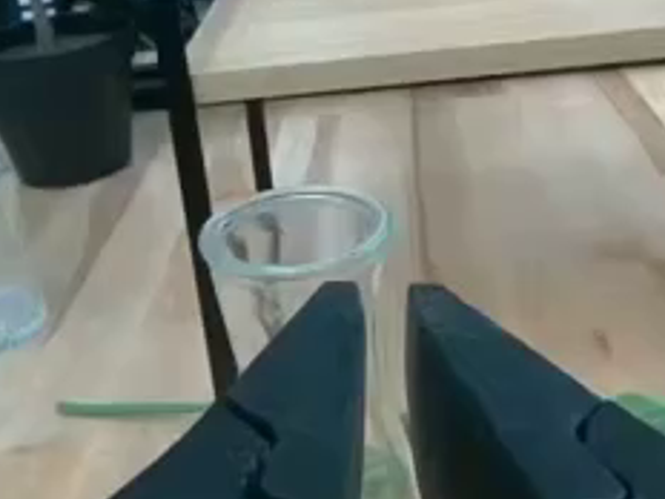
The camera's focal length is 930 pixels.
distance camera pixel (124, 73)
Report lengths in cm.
62.4 centimeters

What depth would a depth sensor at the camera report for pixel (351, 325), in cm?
9.3 centimeters

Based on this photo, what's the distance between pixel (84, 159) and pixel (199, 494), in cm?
58.7 centimeters

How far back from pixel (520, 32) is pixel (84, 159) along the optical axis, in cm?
28.9 centimeters

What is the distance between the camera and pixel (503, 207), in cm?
53.3 centimeters

